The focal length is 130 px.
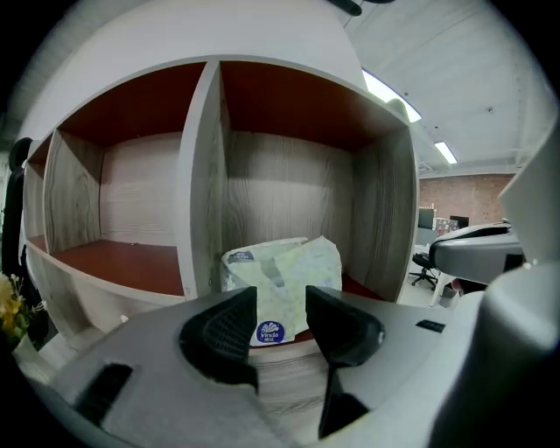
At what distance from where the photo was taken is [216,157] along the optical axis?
0.125 meters

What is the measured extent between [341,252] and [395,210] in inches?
5.22

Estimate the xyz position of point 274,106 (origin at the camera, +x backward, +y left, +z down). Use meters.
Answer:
(-0.134, 0.009, -0.148)

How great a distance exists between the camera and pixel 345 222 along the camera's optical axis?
0.252m

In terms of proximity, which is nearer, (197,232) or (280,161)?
(197,232)

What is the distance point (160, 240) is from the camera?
0.182 meters

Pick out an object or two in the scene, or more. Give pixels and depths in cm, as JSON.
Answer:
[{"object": "divider", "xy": [200, 192], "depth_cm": 9.3}, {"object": "shelf", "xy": [385, 210], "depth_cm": 17.7}]

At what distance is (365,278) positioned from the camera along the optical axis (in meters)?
0.208

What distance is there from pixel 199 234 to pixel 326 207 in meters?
0.213

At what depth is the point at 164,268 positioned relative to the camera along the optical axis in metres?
0.116

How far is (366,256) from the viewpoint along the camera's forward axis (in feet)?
0.696

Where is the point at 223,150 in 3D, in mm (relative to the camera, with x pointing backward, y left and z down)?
(-149, 74, -95)

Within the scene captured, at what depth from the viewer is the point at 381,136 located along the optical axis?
0.163 m

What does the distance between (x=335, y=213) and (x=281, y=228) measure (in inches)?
4.37

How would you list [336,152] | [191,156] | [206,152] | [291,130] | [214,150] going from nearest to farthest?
[191,156]
[206,152]
[214,150]
[291,130]
[336,152]

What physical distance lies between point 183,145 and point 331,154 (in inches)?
9.64

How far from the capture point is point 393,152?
15.2cm

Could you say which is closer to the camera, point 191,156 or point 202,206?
point 191,156
